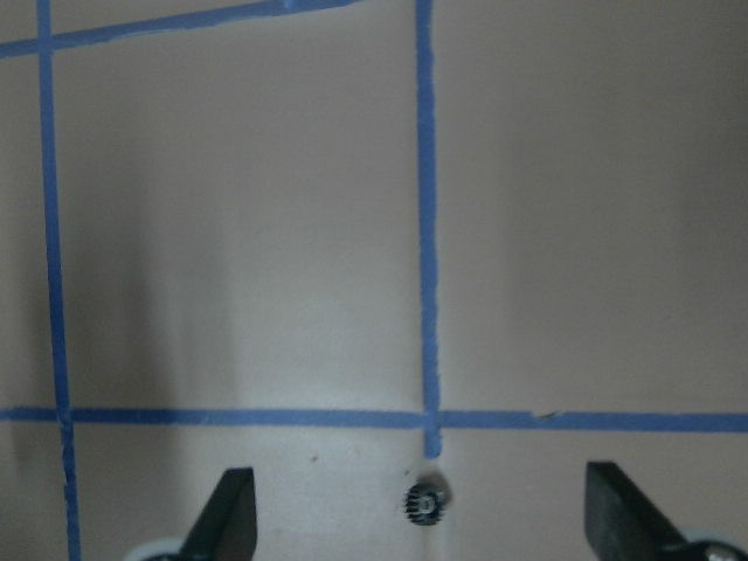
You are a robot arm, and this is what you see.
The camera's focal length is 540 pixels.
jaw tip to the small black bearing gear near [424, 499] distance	163 millimeters
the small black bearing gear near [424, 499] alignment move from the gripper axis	right 15 millimeters; down 82 millimeters
